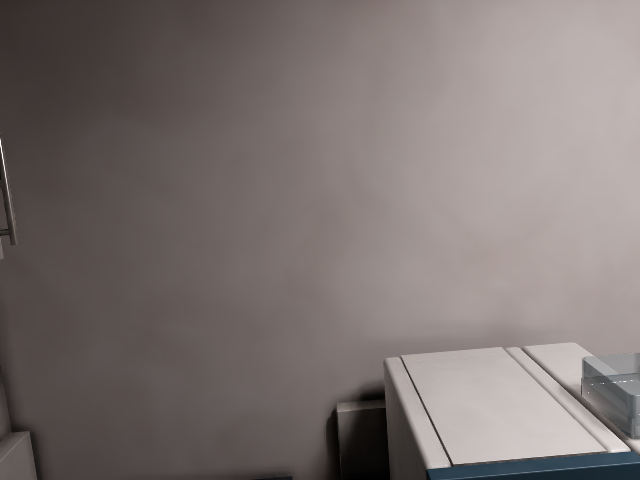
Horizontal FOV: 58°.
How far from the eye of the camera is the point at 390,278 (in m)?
1.486

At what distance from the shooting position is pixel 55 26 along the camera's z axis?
4.483 feet

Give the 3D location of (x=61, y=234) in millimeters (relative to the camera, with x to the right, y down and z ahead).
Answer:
(-642, -14, 1442)

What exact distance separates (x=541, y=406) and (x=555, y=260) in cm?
50.6

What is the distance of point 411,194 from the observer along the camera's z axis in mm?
1455

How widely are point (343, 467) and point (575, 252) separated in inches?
32.14

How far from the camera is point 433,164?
56.89 inches

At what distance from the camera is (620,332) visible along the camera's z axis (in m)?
1.528

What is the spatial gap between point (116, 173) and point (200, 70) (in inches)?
12.78

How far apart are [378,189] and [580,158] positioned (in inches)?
20.19

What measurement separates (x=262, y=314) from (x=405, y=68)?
70.8 cm

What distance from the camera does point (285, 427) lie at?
1539mm

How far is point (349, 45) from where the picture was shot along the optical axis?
1.395m

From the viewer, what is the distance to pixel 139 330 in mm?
1486

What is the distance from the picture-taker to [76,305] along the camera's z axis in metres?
1.470

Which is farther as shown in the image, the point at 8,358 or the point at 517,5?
the point at 8,358

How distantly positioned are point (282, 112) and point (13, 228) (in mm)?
720

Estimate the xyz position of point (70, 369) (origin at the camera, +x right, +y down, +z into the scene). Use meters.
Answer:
(-0.643, 0.334, 1.496)

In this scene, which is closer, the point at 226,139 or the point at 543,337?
the point at 226,139

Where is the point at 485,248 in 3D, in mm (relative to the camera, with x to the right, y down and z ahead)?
(423, 22, 1482)

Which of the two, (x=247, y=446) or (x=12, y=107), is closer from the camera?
(x=12, y=107)
